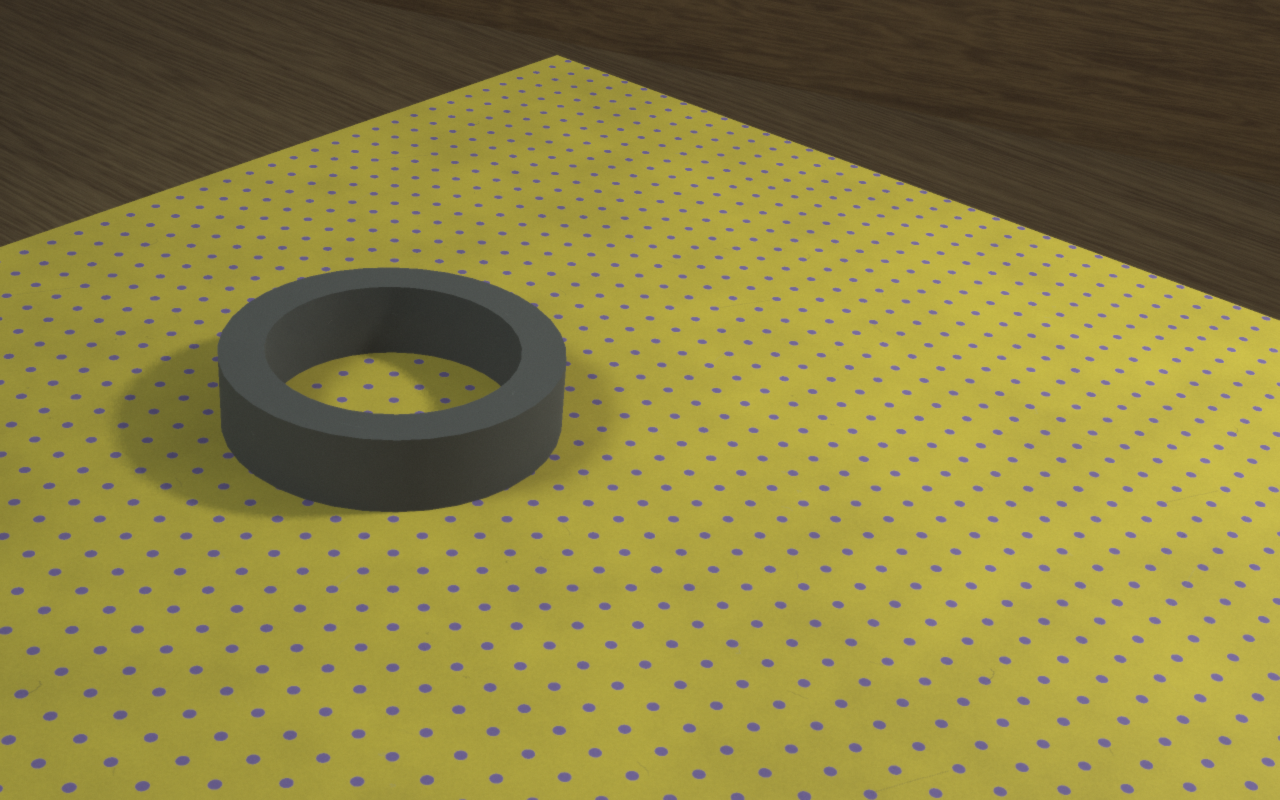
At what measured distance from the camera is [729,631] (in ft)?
1.485

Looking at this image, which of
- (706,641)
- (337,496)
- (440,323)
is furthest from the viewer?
(440,323)

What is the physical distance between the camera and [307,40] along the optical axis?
119.72 inches

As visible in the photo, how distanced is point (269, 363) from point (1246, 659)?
291mm

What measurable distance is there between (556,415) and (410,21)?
2773 millimetres

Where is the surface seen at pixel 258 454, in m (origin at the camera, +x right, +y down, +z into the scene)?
(-0.108, 0.015, 0.490)

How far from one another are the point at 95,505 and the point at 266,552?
0.171ft

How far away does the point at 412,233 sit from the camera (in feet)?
2.085

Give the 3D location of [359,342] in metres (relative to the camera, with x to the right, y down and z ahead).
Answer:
(-0.090, -0.018, 0.555)

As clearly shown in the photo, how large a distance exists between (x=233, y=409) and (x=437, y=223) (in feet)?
0.560

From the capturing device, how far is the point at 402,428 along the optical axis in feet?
1.569

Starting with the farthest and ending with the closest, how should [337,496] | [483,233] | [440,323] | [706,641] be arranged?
1. [483,233]
2. [440,323]
3. [337,496]
4. [706,641]

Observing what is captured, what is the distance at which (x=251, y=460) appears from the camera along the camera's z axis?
0.494 meters

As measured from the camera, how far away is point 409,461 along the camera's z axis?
0.477 m

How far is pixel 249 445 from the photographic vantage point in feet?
1.613

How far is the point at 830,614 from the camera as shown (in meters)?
0.462

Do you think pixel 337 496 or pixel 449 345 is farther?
pixel 449 345

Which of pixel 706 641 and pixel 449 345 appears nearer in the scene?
pixel 706 641

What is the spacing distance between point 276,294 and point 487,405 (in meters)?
0.090

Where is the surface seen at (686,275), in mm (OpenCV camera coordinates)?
(17, -45, 625)

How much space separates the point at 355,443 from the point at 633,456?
0.089m

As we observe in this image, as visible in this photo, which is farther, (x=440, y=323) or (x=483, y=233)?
(x=483, y=233)

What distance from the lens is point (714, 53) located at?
3059mm
